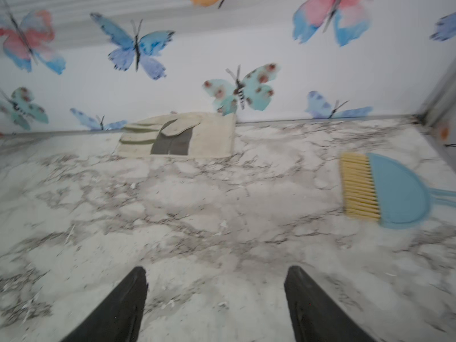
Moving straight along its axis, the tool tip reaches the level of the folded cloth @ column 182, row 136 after 0.339 m.
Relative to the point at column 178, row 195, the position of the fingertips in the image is lower.
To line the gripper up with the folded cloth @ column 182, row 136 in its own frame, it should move 0.066 m to the left and 0.036 m down.
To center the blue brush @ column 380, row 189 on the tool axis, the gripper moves 0.242 m to the right and 0.058 m down.
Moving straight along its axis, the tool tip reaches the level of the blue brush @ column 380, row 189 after 0.174 m.
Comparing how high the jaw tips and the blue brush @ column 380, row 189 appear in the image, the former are lower.
